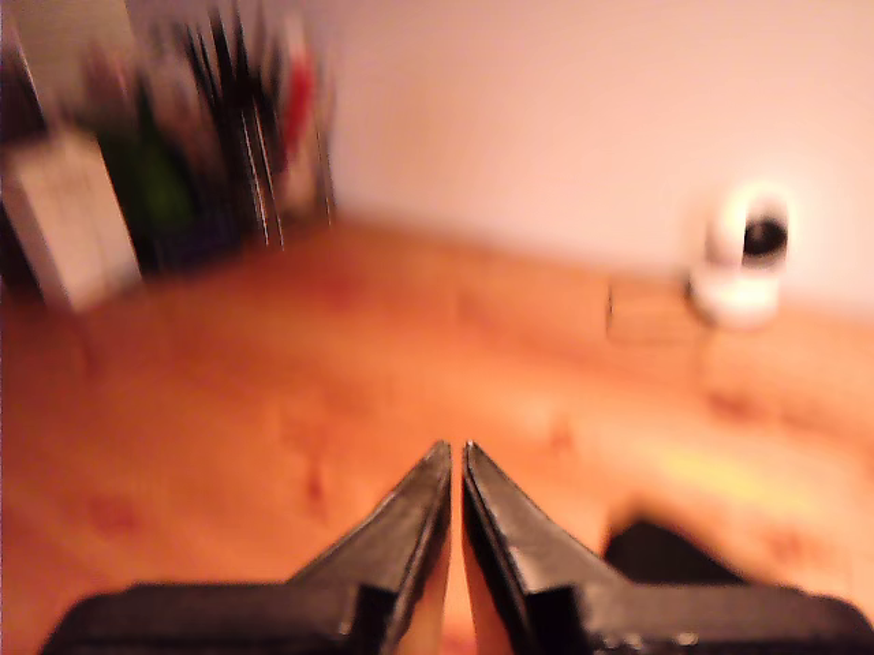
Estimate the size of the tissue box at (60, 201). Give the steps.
Real size: about 18.1 cm
Edge pixels: (40, 142), (95, 302)
Size in pixels = sqrt((95 - 40)^2 + (302 - 142)^2) = 169 px
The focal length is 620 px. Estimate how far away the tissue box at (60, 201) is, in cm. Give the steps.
Depth = focal length * real size / size in pixels = 620 * 18.1 / 169 = 66.4 cm
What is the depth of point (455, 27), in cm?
70.3
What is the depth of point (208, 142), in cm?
81.2
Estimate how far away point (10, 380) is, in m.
0.587
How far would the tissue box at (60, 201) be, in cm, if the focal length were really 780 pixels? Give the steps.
Depth = focal length * real size / size in pixels = 780 * 18.1 / 169 = 83.5 cm
